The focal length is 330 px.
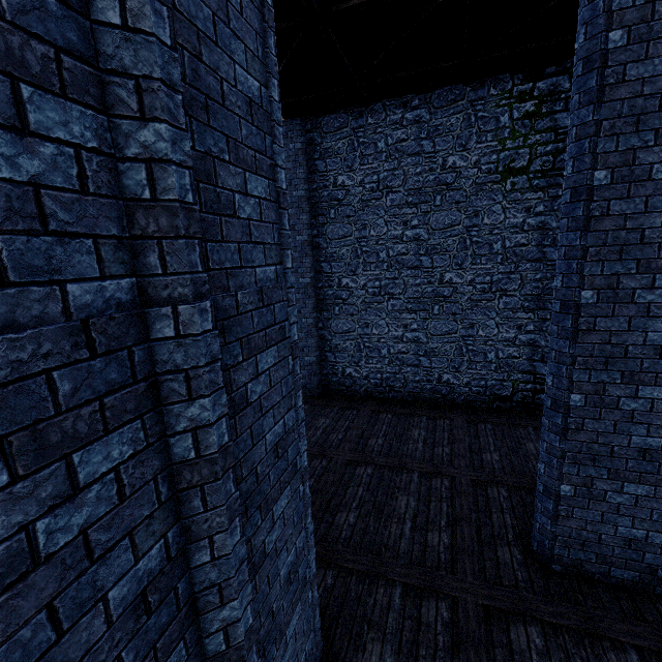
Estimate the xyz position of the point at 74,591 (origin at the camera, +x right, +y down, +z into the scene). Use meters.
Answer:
(-1.13, 1.15, 1.46)

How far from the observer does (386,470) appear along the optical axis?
27.1ft

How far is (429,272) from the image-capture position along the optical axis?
1094cm

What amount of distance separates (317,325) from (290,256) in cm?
923

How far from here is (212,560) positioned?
7.10ft

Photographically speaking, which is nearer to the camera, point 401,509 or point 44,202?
point 44,202

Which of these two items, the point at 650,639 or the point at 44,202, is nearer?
the point at 44,202

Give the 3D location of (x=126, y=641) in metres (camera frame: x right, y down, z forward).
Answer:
(-1.05, 1.60, 1.70)

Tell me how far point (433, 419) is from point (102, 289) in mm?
10524

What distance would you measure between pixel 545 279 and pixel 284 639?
10.6 m

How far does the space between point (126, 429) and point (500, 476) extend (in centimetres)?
838

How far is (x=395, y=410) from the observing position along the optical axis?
37.2 ft

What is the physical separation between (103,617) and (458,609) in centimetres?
526

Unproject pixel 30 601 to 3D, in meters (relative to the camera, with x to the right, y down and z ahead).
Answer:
(-1.18, 1.06, 1.30)

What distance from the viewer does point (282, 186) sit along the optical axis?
3.17 m

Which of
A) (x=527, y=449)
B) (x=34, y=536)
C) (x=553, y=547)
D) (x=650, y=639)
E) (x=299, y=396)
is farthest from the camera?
(x=527, y=449)

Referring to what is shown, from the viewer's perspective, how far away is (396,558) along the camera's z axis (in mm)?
5848

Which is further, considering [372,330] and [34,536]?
[372,330]

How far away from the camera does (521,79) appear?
905cm

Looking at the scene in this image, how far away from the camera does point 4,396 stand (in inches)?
47.7

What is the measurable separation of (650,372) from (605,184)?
8.39ft

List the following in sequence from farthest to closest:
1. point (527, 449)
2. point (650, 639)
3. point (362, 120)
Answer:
1. point (362, 120)
2. point (527, 449)
3. point (650, 639)

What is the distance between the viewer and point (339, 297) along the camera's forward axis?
1216 cm
